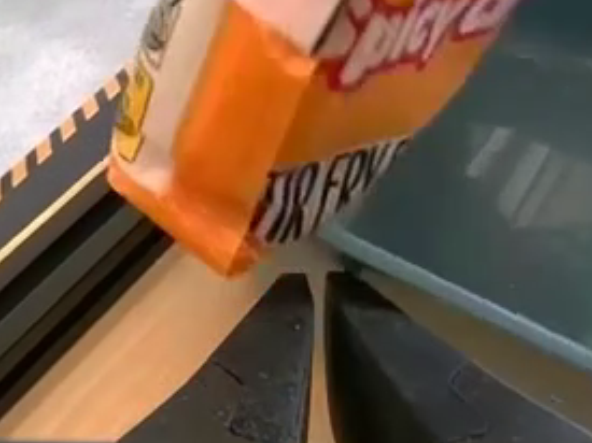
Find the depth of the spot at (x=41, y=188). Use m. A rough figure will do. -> 1.16 m
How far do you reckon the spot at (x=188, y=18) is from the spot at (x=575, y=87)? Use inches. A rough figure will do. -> 6 in
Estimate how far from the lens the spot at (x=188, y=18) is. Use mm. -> 95 mm
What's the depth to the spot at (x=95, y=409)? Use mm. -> 162 mm
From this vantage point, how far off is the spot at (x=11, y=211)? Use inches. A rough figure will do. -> 45 in
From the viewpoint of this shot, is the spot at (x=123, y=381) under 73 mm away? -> no
